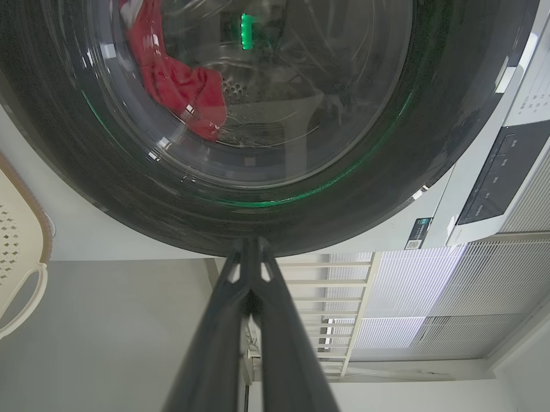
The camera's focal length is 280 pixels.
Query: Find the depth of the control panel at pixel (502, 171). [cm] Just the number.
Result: 36.7
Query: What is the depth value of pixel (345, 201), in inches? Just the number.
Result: 13.2
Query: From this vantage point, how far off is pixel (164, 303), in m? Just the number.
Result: 1.021
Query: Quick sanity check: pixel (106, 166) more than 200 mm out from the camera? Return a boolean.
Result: True
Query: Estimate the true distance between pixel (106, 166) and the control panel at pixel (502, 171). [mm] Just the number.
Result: 475
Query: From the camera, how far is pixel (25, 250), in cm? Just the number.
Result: 35.9
